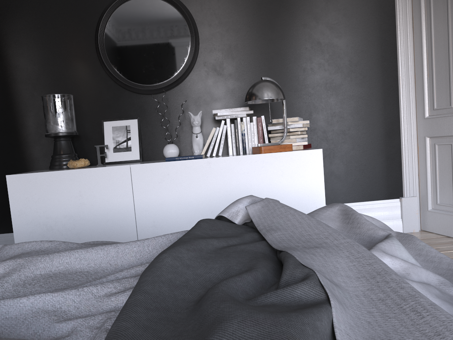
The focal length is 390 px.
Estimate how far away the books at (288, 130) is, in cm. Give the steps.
Edges: (270, 131), (307, 129)
Actual size ≈ 32.8 cm
Size in the image = sqrt((307 - 270)^2 + (131 - 129)^2) = 37 px
Depth = focal length * actual size / size in the image = 390 * 32.8 / 37 = 345.7 cm
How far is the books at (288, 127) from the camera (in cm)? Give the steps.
Edges: (267, 128), (309, 124)
Actual size ≈ 36.5 cm
Size in the image = sqrt((309 - 267)^2 + (128 - 124)^2) = 42 px
Depth = focal length * actual size / size in the image = 390 * 36.5 / 42 = 338.9 cm
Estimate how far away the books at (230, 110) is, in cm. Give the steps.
Edges: (212, 112), (249, 108)
Actual size ≈ 31.8 cm
Size in the image = sqrt((249 - 212)^2 + (112 - 108)^2) = 37 px
Depth = focal length * actual size / size in the image = 390 * 31.8 / 37 = 335.2 cm
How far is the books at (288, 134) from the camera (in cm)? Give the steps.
Edges: (268, 136), (306, 132)
Actual size ≈ 33.6 cm
Size in the image = sqrt((306 - 268)^2 + (136 - 132)^2) = 38 px
Depth = focal length * actual size / size in the image = 390 * 33.6 / 38 = 344.8 cm
